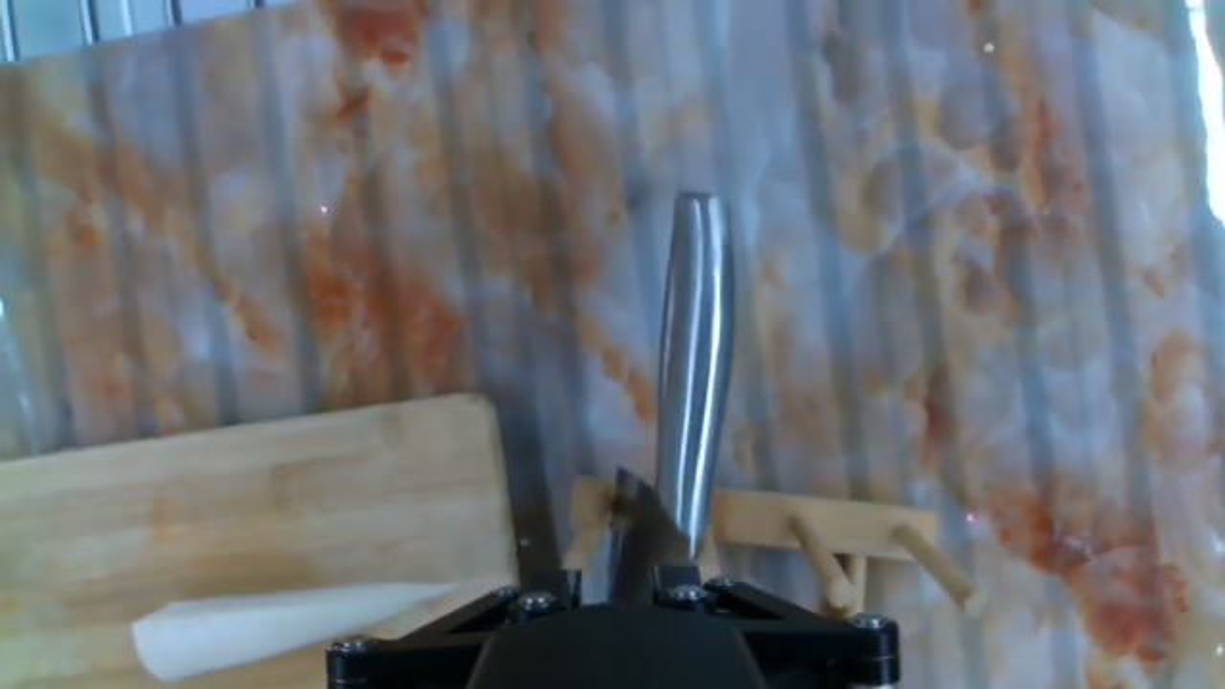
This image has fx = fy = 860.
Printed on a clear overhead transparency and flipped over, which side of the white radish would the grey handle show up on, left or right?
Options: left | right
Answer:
left
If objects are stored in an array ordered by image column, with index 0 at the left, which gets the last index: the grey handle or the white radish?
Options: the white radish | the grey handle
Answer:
the grey handle
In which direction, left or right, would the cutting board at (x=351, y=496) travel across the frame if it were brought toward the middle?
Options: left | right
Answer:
right
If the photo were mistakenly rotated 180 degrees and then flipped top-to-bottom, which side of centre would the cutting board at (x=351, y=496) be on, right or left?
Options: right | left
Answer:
right
